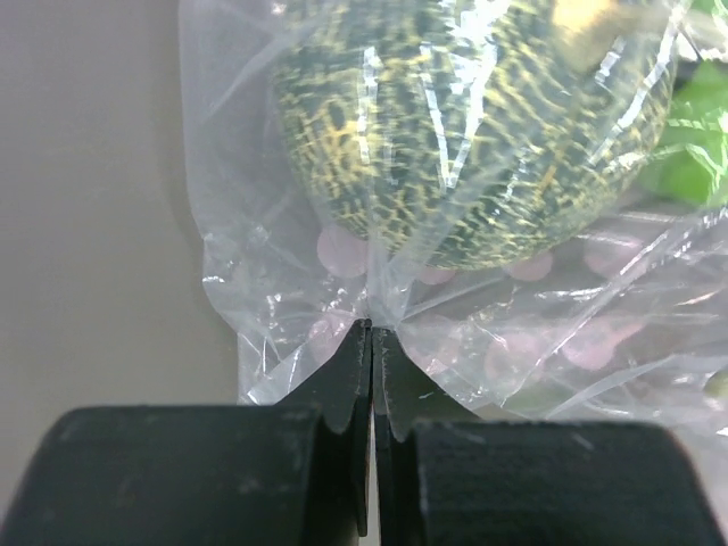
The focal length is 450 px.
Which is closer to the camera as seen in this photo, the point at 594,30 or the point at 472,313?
the point at 594,30

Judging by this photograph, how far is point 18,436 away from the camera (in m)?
0.185

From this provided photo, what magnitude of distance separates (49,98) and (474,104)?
185 mm

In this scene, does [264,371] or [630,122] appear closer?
[630,122]

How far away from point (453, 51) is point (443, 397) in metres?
0.102

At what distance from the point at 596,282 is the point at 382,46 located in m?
0.149

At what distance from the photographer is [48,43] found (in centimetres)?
19.5

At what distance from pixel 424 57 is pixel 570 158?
55mm

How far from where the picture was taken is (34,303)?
18.8cm

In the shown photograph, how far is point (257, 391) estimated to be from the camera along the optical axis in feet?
0.634

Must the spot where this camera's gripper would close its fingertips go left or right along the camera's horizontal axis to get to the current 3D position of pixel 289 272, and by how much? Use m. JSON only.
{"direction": "left", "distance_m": 0.036}

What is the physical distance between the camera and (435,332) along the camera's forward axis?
0.201 m

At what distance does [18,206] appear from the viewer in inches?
7.48

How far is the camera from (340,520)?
0.198 ft

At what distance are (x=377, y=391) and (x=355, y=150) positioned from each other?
83mm

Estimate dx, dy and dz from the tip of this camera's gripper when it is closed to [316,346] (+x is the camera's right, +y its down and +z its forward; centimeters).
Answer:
(-2.3, 1.1, 3.8)

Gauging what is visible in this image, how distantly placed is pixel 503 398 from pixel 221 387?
12.9 cm

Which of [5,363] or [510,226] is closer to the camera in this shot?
[510,226]

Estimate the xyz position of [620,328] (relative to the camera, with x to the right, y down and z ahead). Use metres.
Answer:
(0.122, 0.026, 0.214)

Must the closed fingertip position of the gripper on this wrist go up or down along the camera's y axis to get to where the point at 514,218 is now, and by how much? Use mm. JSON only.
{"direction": "up", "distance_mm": 37}

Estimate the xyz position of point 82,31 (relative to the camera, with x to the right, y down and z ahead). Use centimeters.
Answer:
(-12.8, -10.8, 19.6)

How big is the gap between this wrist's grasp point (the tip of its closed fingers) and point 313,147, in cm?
6.5

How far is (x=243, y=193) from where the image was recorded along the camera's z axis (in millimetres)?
195

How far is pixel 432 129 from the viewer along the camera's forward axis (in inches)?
5.30

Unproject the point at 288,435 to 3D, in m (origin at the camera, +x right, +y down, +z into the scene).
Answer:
(-0.006, 0.012, 0.033)
